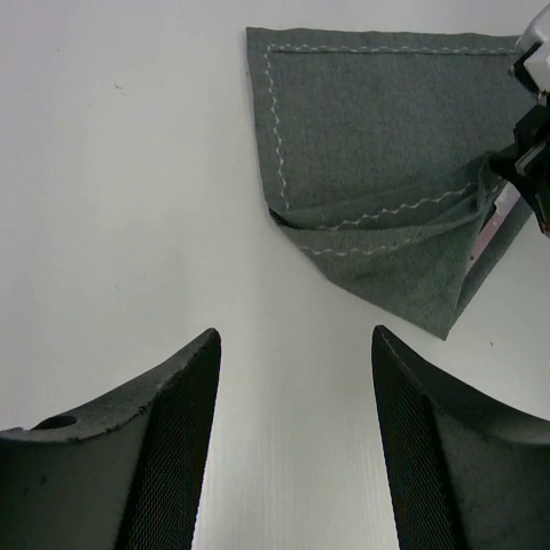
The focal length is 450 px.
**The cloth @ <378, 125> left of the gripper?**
no

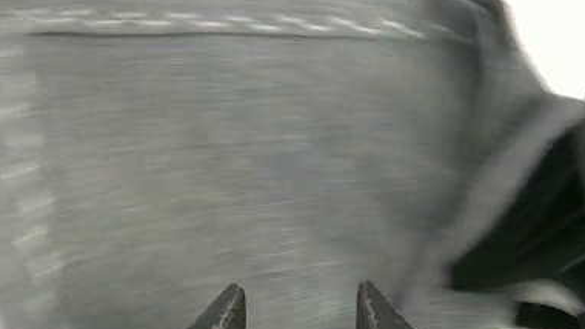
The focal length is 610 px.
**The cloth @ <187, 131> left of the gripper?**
yes

